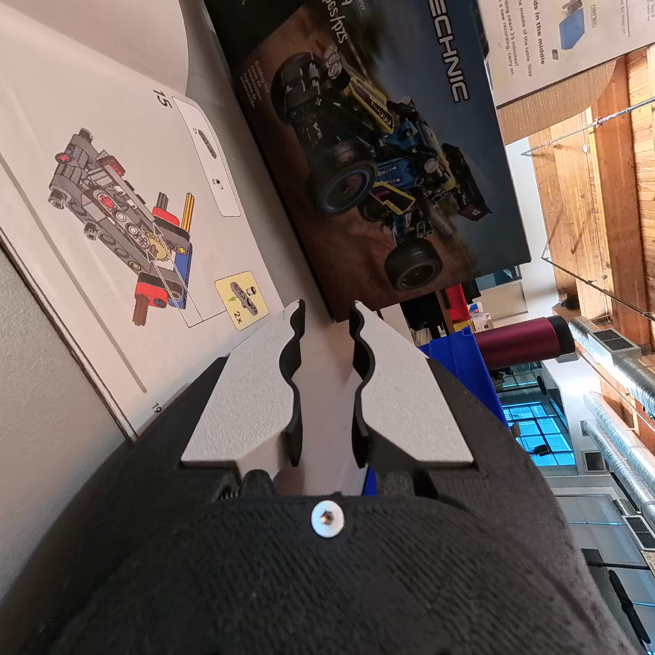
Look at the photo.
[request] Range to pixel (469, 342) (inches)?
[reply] ~12.1 inches.
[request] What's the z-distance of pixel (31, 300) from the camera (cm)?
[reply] ~7.1 centimeters.
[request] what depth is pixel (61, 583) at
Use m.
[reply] ~0.060 meters.
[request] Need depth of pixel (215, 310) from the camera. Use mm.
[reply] ~122 millimeters.
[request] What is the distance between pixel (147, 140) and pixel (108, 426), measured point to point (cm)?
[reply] ~10.9 centimeters.
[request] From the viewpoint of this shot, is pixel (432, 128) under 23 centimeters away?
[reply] Yep.
